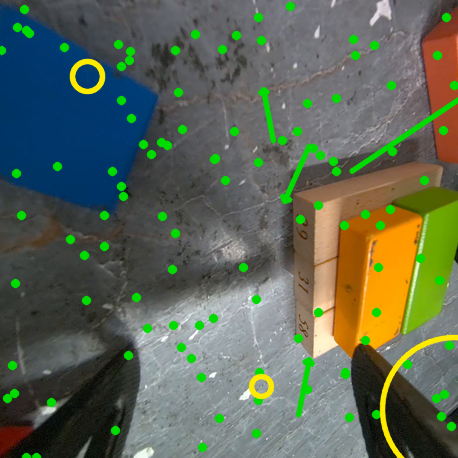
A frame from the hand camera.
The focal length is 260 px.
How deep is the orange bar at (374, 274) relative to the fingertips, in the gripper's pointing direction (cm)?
1.5 centimeters.
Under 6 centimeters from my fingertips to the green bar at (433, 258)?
Nope.
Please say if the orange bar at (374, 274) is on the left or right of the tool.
Right.
